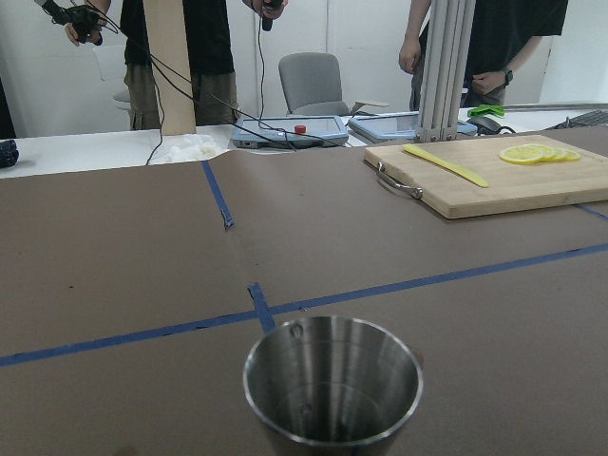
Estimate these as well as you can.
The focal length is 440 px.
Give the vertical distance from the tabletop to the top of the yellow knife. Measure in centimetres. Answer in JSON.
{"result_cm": 2.5}
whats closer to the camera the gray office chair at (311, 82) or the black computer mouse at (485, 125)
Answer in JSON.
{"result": "black computer mouse"}
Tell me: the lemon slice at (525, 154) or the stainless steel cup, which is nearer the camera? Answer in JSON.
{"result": "stainless steel cup"}
